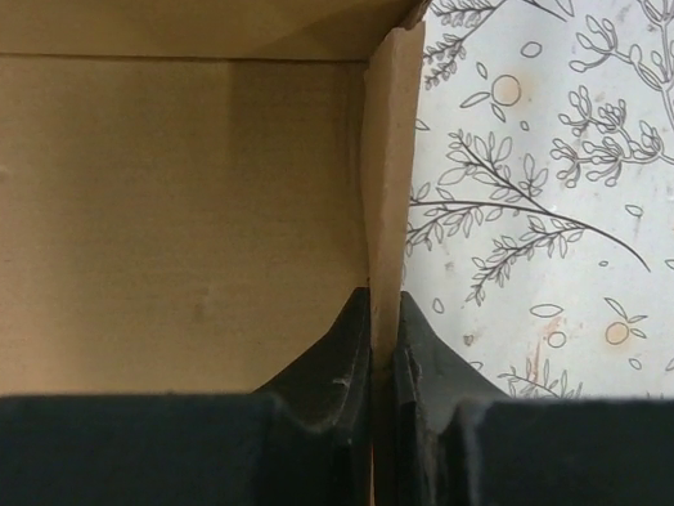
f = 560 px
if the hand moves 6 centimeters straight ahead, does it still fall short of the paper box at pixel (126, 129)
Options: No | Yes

No

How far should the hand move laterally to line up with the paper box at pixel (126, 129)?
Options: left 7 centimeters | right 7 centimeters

left 7 centimeters

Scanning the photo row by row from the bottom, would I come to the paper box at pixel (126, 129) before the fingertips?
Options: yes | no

no

